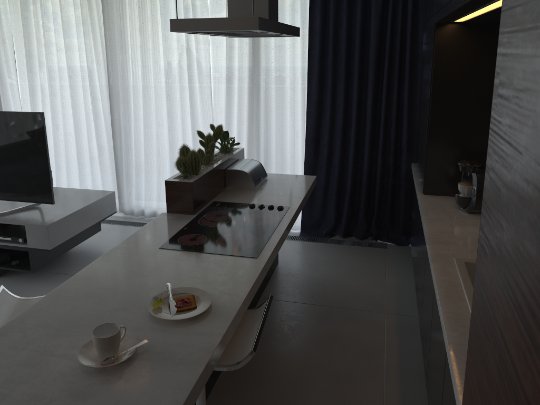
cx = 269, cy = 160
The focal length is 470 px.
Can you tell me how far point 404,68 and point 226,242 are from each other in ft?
7.92

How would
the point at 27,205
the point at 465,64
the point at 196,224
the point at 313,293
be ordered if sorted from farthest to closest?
the point at 27,205
the point at 313,293
the point at 465,64
the point at 196,224

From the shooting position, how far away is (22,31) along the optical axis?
4.75m

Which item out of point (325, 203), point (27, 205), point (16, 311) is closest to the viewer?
point (16, 311)

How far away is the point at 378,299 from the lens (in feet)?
10.8

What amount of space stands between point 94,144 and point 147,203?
0.85 m

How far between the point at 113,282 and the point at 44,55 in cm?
372

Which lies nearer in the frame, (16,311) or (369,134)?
(16,311)

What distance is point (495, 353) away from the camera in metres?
0.48

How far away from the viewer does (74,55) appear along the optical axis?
4753 mm

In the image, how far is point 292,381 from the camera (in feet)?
8.10

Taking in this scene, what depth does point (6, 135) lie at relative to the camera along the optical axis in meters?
3.50

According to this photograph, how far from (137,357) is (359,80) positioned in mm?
3084

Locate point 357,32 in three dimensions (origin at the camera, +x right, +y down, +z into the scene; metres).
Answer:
(0.74, -1.08, 3.91)

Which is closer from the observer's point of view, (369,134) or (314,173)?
(369,134)

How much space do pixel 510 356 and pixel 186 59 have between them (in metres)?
4.30

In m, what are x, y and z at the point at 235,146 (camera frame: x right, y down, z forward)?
(-0.33, -0.14, 4.53)

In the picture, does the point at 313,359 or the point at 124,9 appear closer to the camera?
the point at 313,359

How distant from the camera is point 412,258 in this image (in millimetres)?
3920

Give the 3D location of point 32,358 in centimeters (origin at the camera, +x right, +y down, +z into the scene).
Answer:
(-75, 63, 148)

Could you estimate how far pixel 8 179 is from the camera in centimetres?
359

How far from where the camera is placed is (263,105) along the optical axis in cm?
434

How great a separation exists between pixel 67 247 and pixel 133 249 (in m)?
1.86
